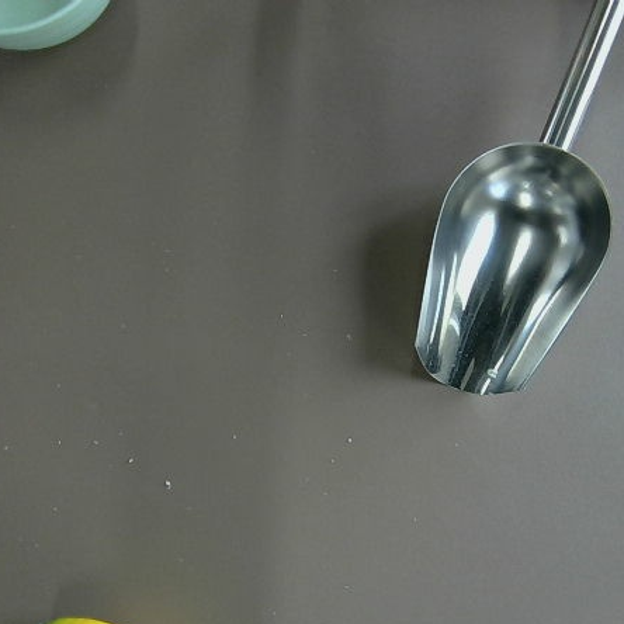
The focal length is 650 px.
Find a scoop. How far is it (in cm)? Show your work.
Position in the image: (519, 249)
Endpoints: (459, 176), (608, 209)
Apparent size = sqrt((608 - 459)^2 + (209 - 176)^2) = 153 px
True size: about 8.7 cm
Distance = focal length * true size / apparent size = 650 * 8.7 / 153 = 37.0 cm
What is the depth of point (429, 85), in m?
0.421
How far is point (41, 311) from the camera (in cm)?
40.7
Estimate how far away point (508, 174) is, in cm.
38.6
